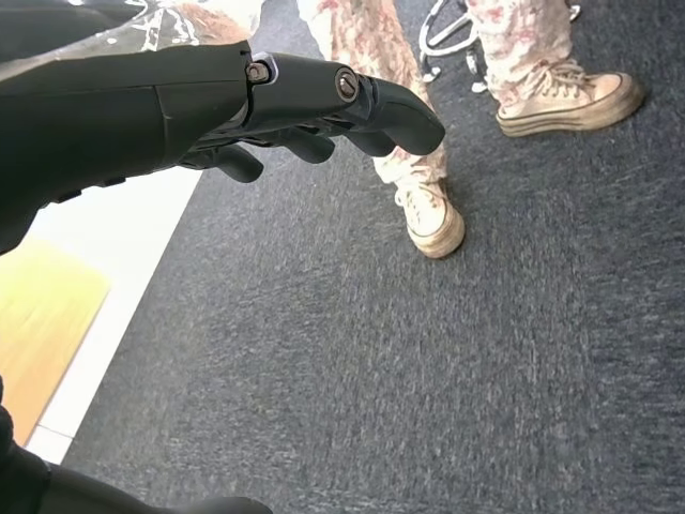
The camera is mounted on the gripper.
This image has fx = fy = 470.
**Question:** For this image, determine the depth of the spot at column 297, row 276. [inches]
**Answer:** 46.3in.

**Question:** Let me know whether the spot at column 585, row 414 is farther from the camera than 10in.
**Answer:** Yes.

**Question:** Find the difference in distance from the camera, the spot at column 221, row 228 versus the spot at column 184, row 432. [inches]
**Answer:** Roughly 21.1in.

**Question:** I want the depth gap: how far behind the spot at column 277, row 426 is the spot at column 301, row 252? [inches]
**Answer:** 11.8in more distance.

**Question:** Say the depth of the spot at column 624, row 293. [inches]
**Answer:** Around 25.5in.

**Question:** Could you tell me how far apart the spot at column 184, row 432 and the spot at column 277, row 426 really are? [inches]
**Answer:** Close to 13.3in.

**Question:** distance from the spot at column 585, row 414 to the spot at column 624, row 293? [inches]
**Answer:** ~6.8in

